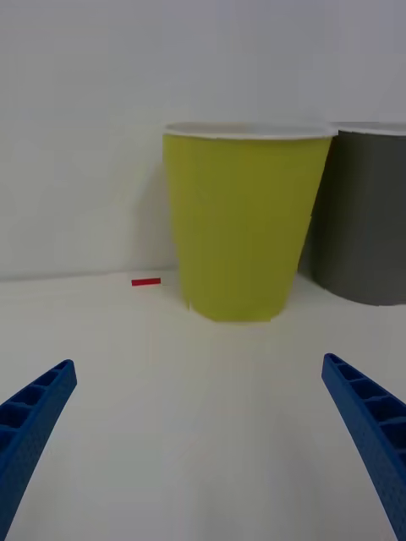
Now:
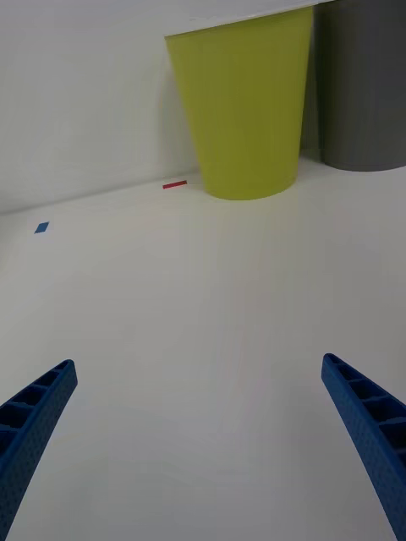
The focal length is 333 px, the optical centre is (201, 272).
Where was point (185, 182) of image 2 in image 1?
[159, 280]
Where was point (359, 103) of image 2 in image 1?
[367, 235]
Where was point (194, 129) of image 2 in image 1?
[181, 235]
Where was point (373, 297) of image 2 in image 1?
out of view
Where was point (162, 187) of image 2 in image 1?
[131, 282]
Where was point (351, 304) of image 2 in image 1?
out of view
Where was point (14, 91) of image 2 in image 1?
out of view
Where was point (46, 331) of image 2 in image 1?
out of view
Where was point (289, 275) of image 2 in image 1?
[296, 473]
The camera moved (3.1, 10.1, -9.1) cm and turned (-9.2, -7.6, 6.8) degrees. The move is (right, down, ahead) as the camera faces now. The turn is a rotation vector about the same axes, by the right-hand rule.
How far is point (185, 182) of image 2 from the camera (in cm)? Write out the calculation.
Same point in image 1: (159, 280)
Lens distortion: small
With the camera's turn undone = (159, 280) rotated by (9.2, 7.6, -6.8) degrees = (201, 229)
Shift in y = 229 - 182 = 47 px
Pixels from centre = 229 - 272 = -43 px
Depth = (focal length * move down - pixels from centre * move ahead) / shift = (333 * 10.1 - (-43) * (-9.1)) / 47 = (3363.3 - 391.3) / 47 = 2972 / 47 = 63.2 cm
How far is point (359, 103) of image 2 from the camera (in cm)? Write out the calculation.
Same point in image 1: (367, 235)
Lens distortion: small
With the camera's turn undone = (367, 235) rotated by (9.2, 7.6, -6.8) degrees = (425, 149)
Shift in x = 425 - 359 = 66 px
Pixels from centre = 425 - 201 = 224 px
Depth = (focal length * move right - pixels from centre * move ahead) / shift = (333 * 3.1 - 224 * (-9.1)) / 66 = (1032.3 - (-2038.4)) / 66 = 3070.7 / 66 = 46.5 cm
